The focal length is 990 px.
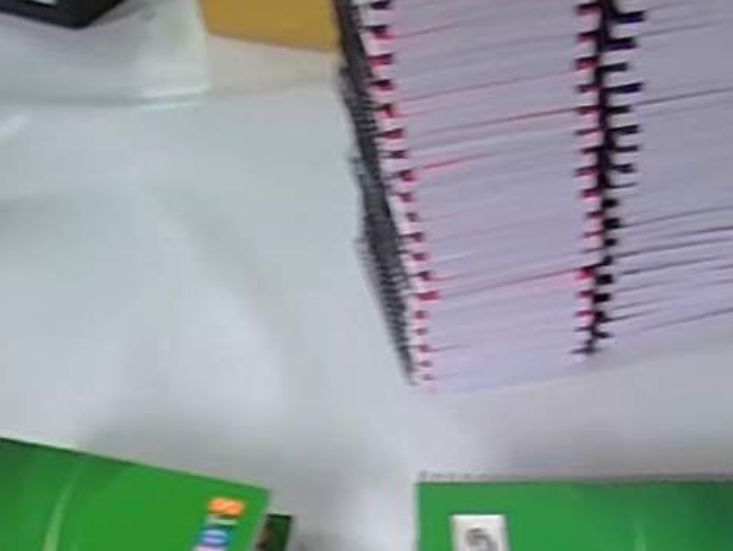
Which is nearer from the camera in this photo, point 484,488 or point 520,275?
point 484,488

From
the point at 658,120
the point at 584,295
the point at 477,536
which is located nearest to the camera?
the point at 477,536

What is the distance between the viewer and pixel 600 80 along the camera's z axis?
1.393ft

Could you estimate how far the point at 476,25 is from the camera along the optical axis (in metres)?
0.388

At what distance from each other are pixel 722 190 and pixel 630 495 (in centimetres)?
17.1

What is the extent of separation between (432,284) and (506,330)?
5.1 cm

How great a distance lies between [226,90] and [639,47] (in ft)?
1.577

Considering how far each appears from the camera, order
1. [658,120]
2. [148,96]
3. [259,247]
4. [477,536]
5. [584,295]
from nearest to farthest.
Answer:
[477,536]
[658,120]
[584,295]
[259,247]
[148,96]

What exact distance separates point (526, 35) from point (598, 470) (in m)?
0.211

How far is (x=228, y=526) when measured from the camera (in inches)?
15.60

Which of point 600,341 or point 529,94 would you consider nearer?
point 529,94

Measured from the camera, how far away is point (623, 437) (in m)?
0.494

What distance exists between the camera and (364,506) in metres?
0.465

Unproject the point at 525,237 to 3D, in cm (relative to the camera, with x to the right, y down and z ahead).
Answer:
(7.3, -1.8, 46.3)

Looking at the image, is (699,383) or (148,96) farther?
(148,96)

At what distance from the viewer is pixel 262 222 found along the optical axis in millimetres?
611

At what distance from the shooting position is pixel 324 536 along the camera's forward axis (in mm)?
451

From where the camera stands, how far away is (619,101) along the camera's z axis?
43.4 cm

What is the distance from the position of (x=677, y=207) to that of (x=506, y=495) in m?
0.176

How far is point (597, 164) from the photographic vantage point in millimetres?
448

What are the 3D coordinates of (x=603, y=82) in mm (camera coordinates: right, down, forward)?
(101, -82, 425)

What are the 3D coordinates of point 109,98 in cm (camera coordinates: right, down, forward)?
(-21.5, -14.8, 81.6)

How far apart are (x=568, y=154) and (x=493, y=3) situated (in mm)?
83
